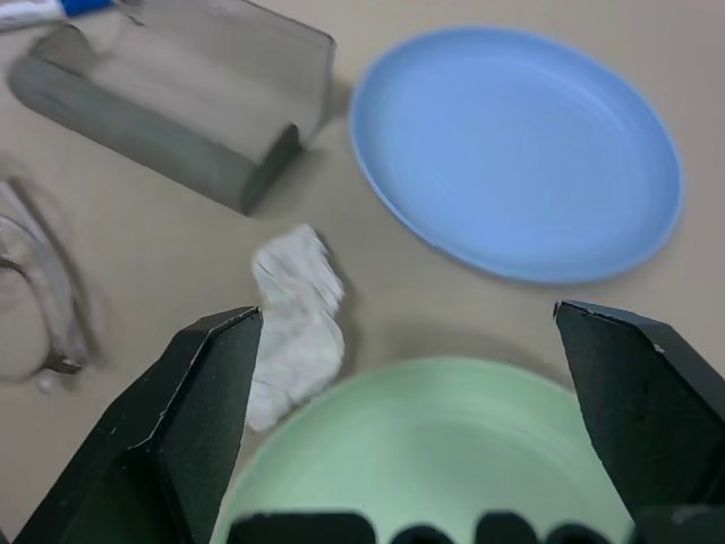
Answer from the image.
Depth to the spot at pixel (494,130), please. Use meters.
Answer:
Roughly 0.267 meters from the viewpoint.
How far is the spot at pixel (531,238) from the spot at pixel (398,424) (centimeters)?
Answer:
They're about 12.3 centimeters apart.
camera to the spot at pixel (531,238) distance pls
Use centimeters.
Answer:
Roughly 23.6 centimeters from the viewpoint.
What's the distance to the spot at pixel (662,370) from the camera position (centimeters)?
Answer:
Its depth is about 6.9 centimeters.
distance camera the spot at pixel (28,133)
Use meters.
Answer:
It's roughly 0.234 meters from the lens.
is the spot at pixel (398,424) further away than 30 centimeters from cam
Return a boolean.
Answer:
False
